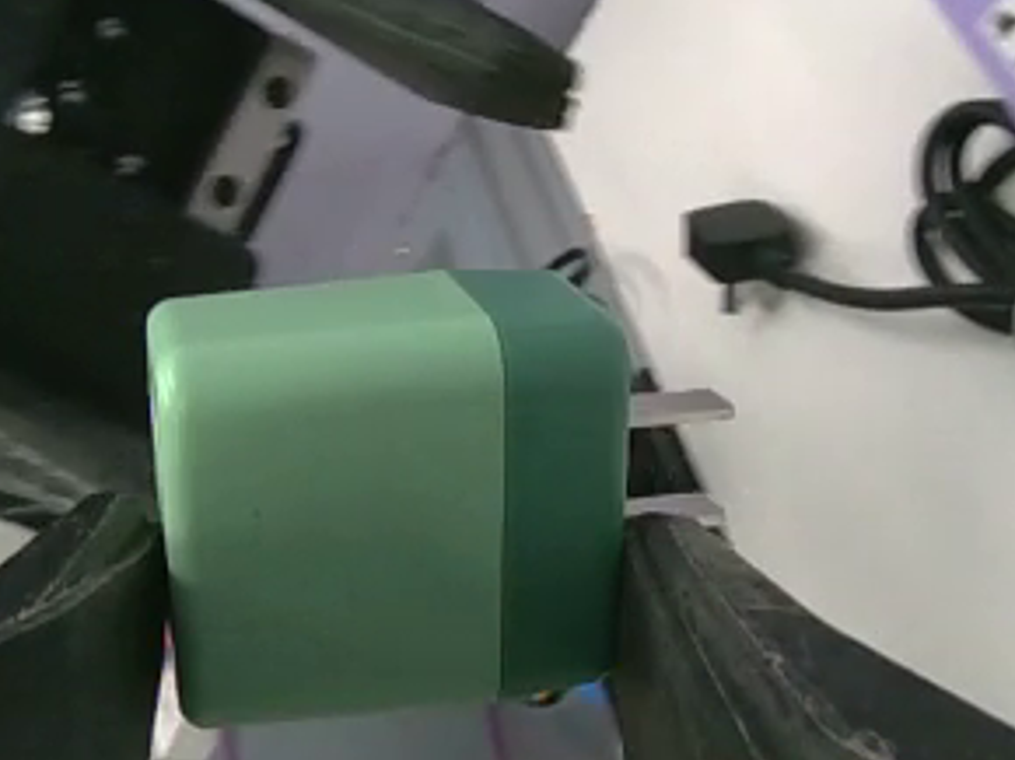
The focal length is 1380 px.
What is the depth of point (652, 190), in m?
0.597
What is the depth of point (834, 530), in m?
0.452
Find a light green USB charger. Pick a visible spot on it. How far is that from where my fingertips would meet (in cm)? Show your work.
Where the fingertips would meet: pixel (394, 515), depth ≈ 14.9 cm
Light green USB charger: pixel (393, 457), depth ≈ 12.7 cm
Ahead = object depth − fingertip depth = 12.7 − 14.9 = -2.2 cm
Right of the fingertips ≈ 0.0 cm
Down from the fingertips ≈ -0.8 cm
Straight-line distance = √(ahead² + right² + down²) = √((-2.2)² + 0.0² + (-0.8)²) = 2.3 cm
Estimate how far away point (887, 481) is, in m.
0.436
